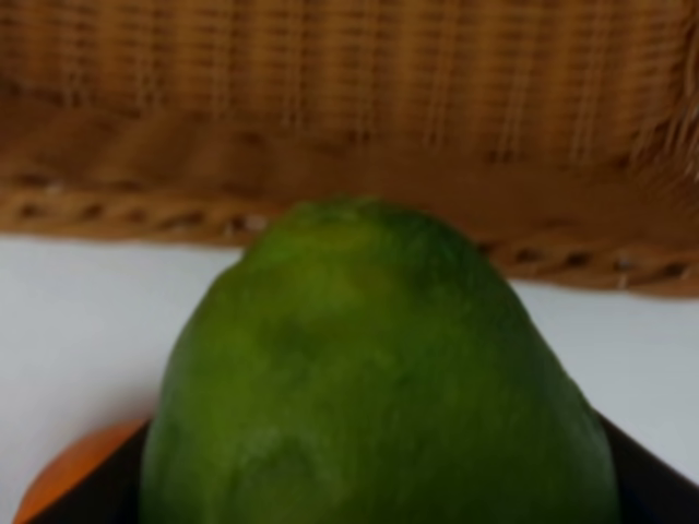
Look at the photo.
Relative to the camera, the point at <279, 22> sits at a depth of 8.7 inches.
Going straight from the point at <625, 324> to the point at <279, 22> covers 6.6 inches.
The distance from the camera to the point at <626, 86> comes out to 9.1 inches.
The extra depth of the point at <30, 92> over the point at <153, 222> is 2.0 inches.
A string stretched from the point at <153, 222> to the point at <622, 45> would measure 6.6 inches.
